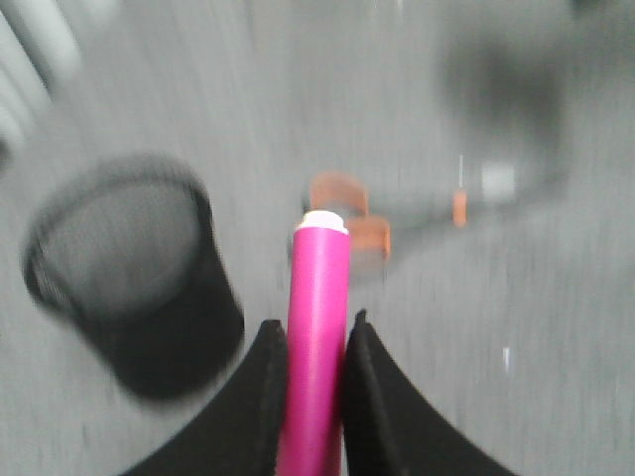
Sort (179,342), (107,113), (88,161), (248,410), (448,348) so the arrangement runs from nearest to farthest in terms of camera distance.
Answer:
(248,410), (179,342), (448,348), (88,161), (107,113)

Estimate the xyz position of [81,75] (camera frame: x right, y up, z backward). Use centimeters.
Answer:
(-24.8, 15.0, -51.8)

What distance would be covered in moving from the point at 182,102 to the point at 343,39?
185mm

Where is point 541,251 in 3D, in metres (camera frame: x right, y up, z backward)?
(0.147, -0.022, -0.325)

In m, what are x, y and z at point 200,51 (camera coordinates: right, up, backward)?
(-0.127, 0.181, -0.532)

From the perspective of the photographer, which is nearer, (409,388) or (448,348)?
(409,388)

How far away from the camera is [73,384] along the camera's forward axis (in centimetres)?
29.2

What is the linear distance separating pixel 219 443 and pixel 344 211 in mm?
299

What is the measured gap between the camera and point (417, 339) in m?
0.292

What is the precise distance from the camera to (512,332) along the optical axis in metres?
0.290

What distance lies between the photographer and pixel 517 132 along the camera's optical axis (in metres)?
0.405

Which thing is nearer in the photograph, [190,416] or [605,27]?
[190,416]

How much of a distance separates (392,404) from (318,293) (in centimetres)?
3.5

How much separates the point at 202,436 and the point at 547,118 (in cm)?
41.9

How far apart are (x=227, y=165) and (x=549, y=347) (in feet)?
0.893

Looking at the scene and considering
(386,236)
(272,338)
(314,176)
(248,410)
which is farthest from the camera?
(314,176)

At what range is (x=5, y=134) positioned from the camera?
44.9 cm

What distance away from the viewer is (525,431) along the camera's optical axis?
10.02 inches

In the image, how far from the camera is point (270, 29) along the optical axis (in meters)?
0.550

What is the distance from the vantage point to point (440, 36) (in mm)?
513

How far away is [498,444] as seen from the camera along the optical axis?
0.826 ft

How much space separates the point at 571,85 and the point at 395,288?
0.885 ft

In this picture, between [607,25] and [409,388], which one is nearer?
[409,388]
